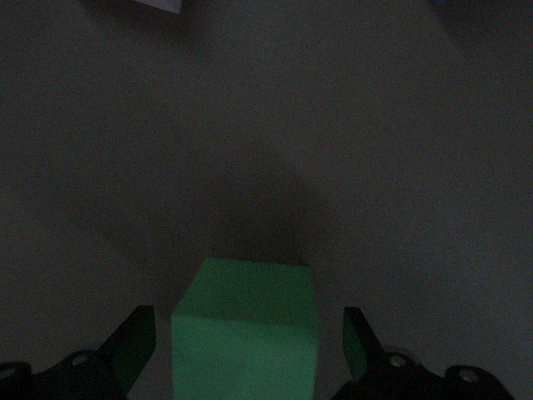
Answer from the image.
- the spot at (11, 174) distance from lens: 18.5 cm.
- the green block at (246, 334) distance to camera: 12.9 cm.
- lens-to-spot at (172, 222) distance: 18.5 cm.
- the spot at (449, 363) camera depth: 19.2 cm.
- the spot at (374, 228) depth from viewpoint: 17.7 cm.
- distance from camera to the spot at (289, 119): 16.7 cm.
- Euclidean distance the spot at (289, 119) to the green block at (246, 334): 10.5 cm.
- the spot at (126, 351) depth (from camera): 12.3 cm.
